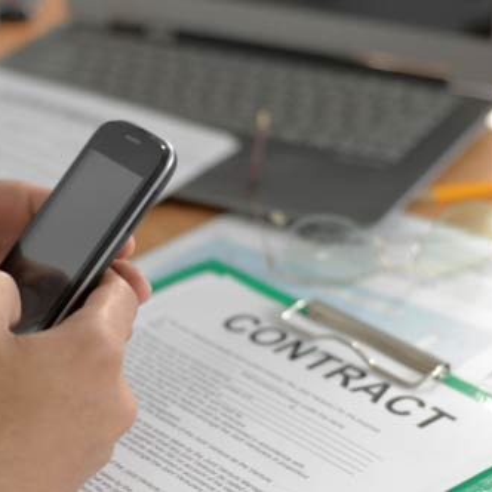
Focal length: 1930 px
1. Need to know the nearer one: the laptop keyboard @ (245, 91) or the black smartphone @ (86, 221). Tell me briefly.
The black smartphone, by the look of it.
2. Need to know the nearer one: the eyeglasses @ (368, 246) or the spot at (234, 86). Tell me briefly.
The eyeglasses @ (368, 246), by the look of it.
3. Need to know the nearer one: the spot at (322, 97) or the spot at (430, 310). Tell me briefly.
The spot at (430, 310), by the look of it.
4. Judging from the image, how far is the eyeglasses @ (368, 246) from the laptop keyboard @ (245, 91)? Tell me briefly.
Estimated: 17.9 centimeters.
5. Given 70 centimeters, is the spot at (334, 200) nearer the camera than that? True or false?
false
